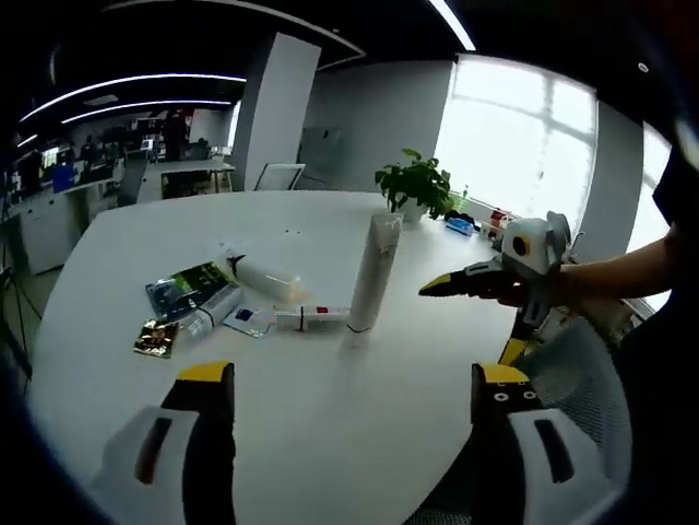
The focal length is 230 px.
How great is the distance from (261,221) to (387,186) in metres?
0.64

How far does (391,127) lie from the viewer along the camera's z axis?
8.397 ft

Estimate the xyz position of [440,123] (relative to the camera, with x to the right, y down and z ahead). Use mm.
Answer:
(995, -1585, 2157)

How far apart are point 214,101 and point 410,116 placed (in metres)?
5.04

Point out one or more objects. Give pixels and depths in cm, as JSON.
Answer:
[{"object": "small red-labelled tube", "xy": [311, 317], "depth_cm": 30.8}, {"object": "pale bottle", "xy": [262, 279], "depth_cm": 36.3}, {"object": "tall white tube", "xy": [374, 273], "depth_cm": 25.8}, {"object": "potted plant", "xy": [415, 184], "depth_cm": 93.3}, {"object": "green packet", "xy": [186, 290], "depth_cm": 31.2}, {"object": "white table", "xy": [317, 405], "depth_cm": 21.4}]

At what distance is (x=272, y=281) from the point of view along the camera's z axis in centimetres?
35.8

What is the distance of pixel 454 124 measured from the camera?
2069 mm

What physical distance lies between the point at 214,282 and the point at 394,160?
274.6 cm

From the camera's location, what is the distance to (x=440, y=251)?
0.78m

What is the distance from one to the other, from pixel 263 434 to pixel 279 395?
5.3 cm

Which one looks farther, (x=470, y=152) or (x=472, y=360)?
(x=470, y=152)

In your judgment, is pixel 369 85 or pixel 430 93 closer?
pixel 430 93

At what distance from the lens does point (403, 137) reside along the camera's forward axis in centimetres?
250.1

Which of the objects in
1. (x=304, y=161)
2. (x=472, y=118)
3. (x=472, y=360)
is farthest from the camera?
(x=304, y=161)

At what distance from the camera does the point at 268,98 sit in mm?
2116

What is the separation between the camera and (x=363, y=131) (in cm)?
283.4

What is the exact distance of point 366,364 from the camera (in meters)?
0.28

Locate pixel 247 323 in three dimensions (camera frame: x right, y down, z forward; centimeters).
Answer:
(-15.2, 8.8, 29.7)
